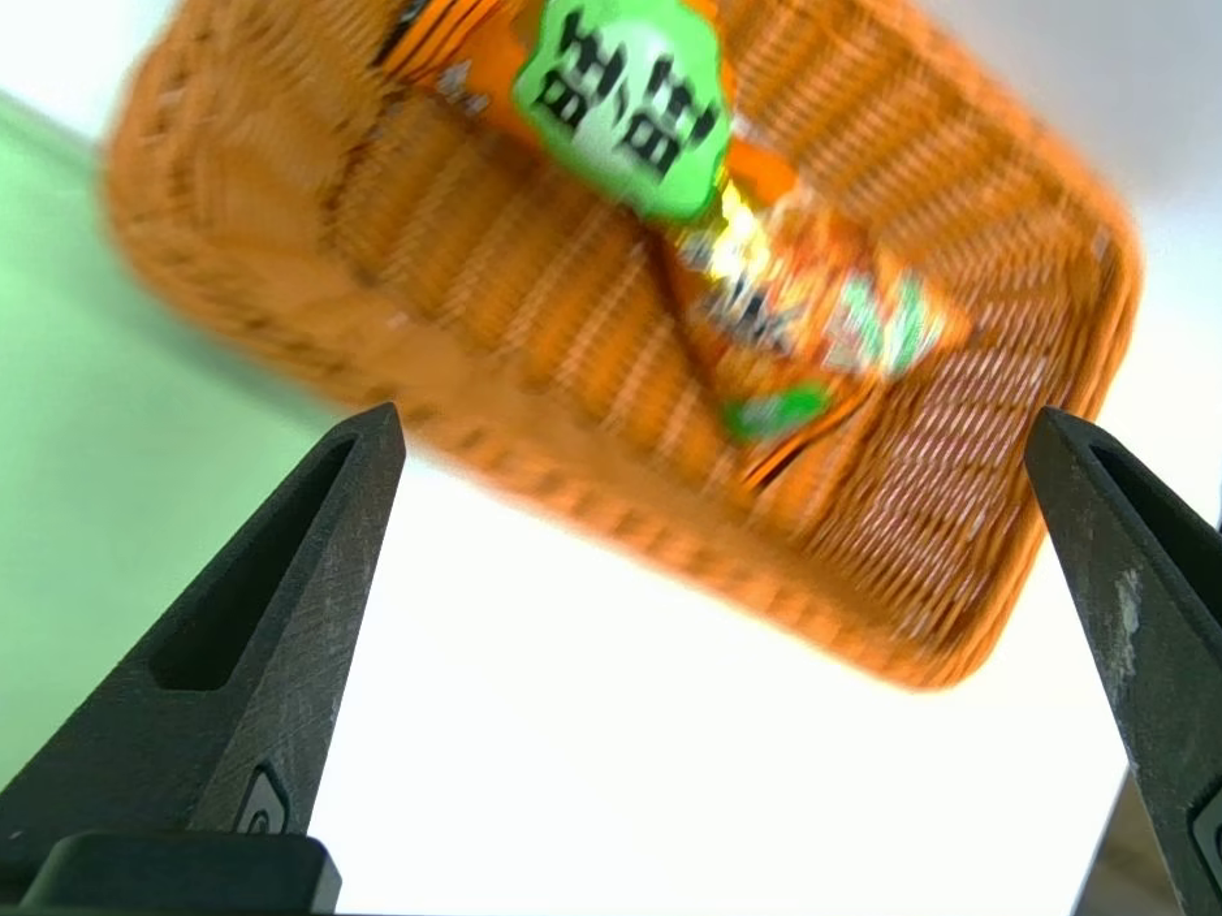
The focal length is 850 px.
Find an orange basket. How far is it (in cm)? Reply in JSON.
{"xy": [357, 234], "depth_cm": 28.8}
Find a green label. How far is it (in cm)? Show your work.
Pixel: (617, 91)
Opposite edges: (519, 110), (728, 110)
Span in the image = 728 - 519 = 209 px
Physical span ≈ 6.2 cm
Depth = focal length * physical span / span in the image = 850 * 6.2 / 209 = 25.2 cm
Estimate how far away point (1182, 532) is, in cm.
9.2
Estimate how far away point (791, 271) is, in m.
0.315
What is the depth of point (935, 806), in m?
0.386
